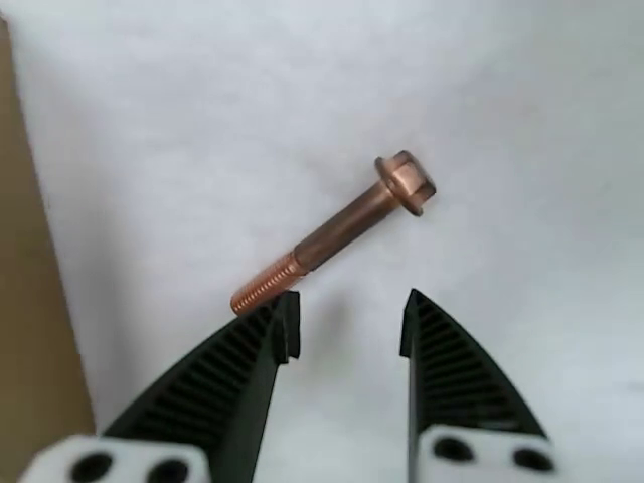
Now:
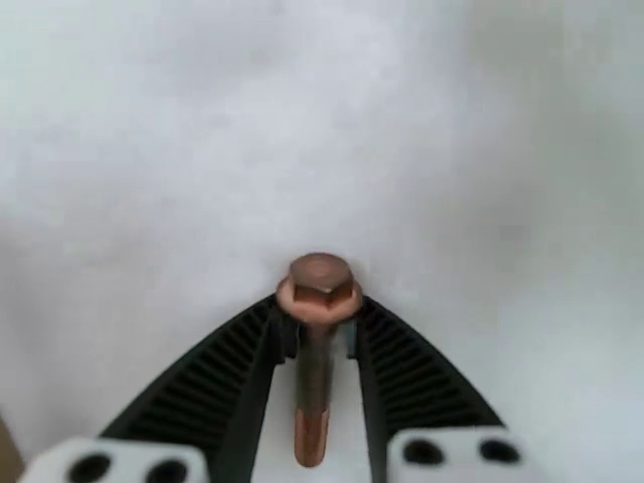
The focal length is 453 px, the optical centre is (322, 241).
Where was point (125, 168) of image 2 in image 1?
[199, 70]
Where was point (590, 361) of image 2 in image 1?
[582, 286]
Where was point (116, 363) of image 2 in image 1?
[171, 250]
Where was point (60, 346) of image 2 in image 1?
[127, 228]
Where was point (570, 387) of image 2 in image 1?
[563, 311]
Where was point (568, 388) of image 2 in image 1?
[561, 312]
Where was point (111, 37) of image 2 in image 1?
out of view
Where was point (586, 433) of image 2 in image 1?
[577, 360]
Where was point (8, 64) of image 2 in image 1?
out of view
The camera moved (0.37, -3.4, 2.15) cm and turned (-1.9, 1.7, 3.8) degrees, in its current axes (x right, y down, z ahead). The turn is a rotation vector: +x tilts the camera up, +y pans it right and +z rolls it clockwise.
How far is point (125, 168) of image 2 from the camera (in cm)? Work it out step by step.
Same point in image 1: (199, 70)
Lens distortion: small
Without the rotation = (199, 70) rotated by (1.9, -1.7, -3.8) degrees = (171, 60)
Disparity in y = 60 − 168 = -108 px
Pixels from centre = 60 − 241 = -181 px
Depth = (focal length × move down − pixels from centre × move ahead) ÷ disparity = (453 × (-3.4) − (-181) × 2.15) ÷ (-108) = (-1540.2 − (-389.15)) ÷ (-108) = -1151.05 ÷ (-108) = 10.7 cm
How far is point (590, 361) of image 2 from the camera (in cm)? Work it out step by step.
Same point in image 1: (582, 286)
Lens distortion: small
Without the rotation = (582, 286) rotated by (1.9, -1.7, -3.8) degrees = (566, 254)
Disparity in y = 254 − 361 = -107 px
Pixels from centre = 254 − 241 = 13 px
Depth = (focal length × move down − pixels from centre × move ahead) ÷ disparity = (453 × (-3.4) − 13 × 2.15) ÷ (-107) = (-1540.2 − 27.95) ÷ (-107) = -1568.15 ÷ (-107) = 14.7 cm
